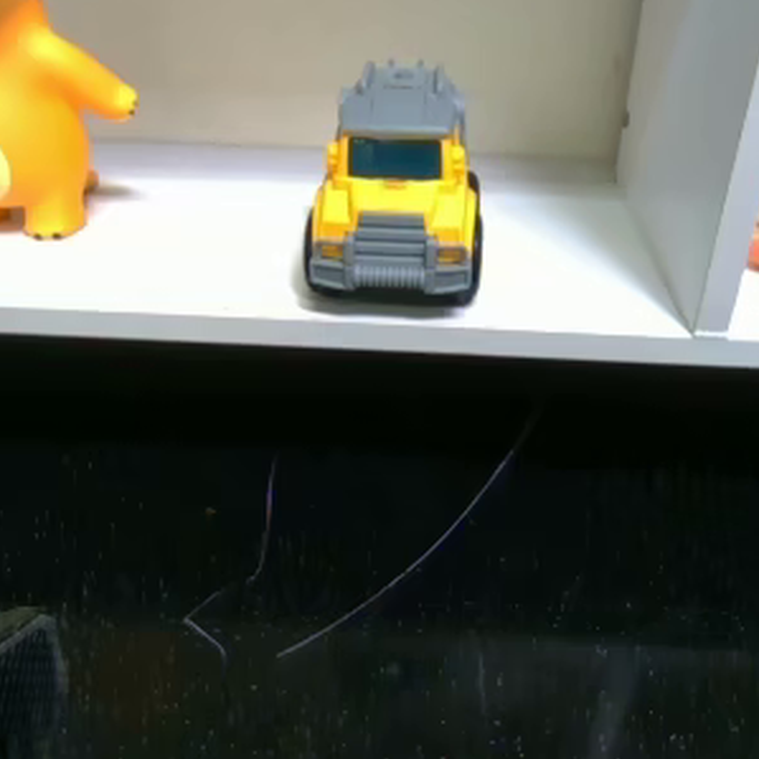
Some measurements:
> narrower than 0.9 in, the yellow truck? Reply YES or NO.
NO
